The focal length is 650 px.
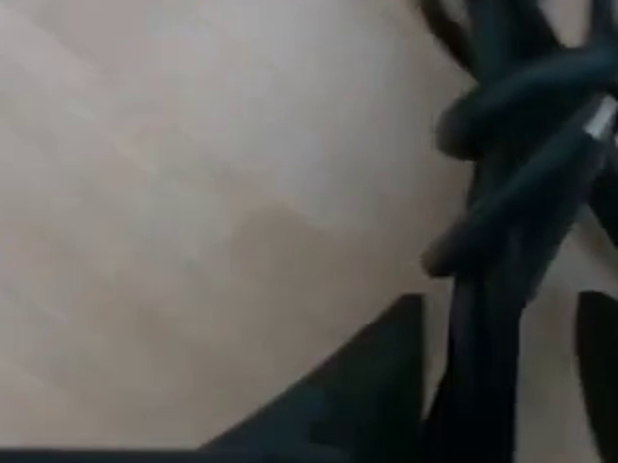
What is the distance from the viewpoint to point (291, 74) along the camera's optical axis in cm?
10.8

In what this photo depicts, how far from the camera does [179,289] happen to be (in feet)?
0.360

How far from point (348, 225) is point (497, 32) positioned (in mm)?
39

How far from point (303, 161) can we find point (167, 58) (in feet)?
0.090

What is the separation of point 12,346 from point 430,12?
0.277 ft

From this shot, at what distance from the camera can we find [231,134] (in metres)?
0.109

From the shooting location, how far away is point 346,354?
8.1cm

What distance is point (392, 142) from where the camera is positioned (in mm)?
107

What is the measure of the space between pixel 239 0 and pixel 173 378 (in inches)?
2.46

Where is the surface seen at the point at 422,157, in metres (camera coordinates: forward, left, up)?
(0.106, -0.019, 0.012)

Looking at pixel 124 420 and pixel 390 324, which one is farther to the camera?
pixel 124 420

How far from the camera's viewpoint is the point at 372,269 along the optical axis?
0.107m

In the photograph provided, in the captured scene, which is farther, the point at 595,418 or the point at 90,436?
the point at 90,436

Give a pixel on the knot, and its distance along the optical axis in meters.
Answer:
(537, 66), 0.086 meters

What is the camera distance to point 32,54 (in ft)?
0.367

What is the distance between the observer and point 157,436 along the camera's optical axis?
11.0cm

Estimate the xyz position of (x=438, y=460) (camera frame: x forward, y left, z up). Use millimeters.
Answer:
(95, -19, -34)
